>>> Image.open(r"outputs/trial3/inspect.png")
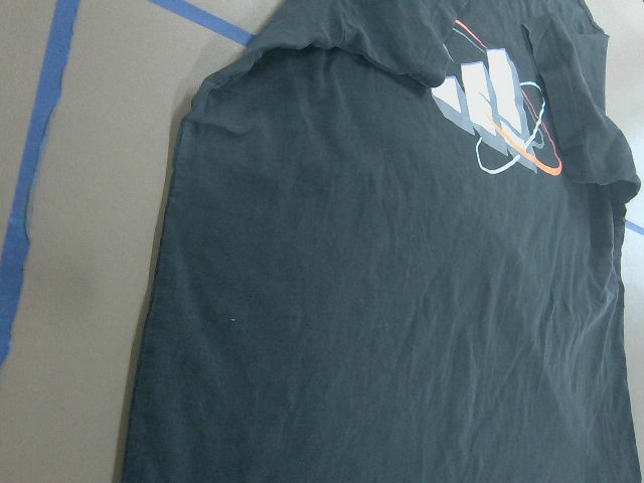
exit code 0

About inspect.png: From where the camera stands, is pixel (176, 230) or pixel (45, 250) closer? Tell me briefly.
Pixel (45, 250).
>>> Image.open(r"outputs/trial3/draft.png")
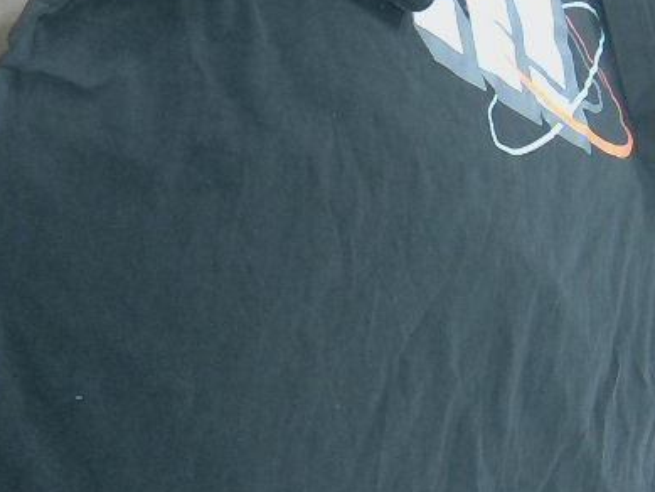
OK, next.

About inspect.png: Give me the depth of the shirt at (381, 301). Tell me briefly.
32.9 cm, roughly.
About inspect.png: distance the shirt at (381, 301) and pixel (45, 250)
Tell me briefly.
About 20.8 cm, straight-line.
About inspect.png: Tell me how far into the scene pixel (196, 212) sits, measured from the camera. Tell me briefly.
Depth: 25.4 cm.
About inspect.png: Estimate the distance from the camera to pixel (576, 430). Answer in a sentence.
It's about 47.0 cm away.
